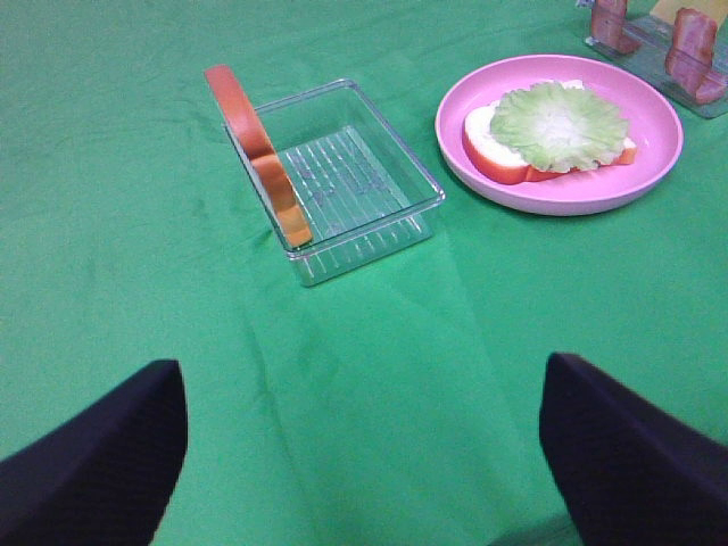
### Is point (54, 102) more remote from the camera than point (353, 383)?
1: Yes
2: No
1

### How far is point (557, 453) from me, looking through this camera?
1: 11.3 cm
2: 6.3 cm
1

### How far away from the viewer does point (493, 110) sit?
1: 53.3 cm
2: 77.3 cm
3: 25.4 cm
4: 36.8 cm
1

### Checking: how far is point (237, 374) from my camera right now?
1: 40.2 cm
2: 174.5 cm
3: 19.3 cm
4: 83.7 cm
1

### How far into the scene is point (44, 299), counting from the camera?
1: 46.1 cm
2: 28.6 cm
1

